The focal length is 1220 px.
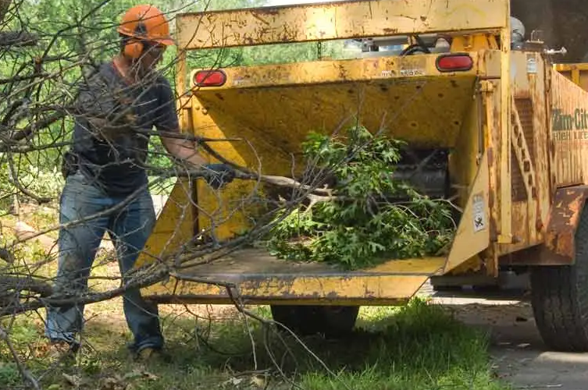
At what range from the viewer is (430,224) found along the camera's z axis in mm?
6816

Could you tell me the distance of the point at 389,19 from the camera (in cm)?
666

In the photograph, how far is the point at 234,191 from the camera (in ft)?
23.0

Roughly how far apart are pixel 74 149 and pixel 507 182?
2250 mm

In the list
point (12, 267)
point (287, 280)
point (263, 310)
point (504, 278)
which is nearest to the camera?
point (12, 267)

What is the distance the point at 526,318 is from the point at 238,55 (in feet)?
11.2

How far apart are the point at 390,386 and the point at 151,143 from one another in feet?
5.55

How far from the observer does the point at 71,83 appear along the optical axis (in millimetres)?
4263

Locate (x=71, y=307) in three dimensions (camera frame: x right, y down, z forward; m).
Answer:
(-0.81, 0.41, 4.46)

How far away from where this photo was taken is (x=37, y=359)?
590 centimetres

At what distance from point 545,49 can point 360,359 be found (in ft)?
13.3

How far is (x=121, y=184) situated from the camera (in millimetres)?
7140

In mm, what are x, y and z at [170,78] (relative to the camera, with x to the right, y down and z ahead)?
(-794, -751, 7855)

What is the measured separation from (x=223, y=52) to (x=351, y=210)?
118cm

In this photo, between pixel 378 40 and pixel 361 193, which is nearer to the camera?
pixel 361 193

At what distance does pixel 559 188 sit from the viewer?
764cm

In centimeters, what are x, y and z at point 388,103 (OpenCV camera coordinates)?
(54, -52, 702)

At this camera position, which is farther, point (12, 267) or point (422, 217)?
point (422, 217)

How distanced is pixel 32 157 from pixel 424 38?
3.67 metres

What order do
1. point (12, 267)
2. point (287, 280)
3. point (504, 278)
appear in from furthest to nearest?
1. point (504, 278)
2. point (287, 280)
3. point (12, 267)

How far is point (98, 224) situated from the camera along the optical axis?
681 centimetres

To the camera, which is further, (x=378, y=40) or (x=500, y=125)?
(x=378, y=40)

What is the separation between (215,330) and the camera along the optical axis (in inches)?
314
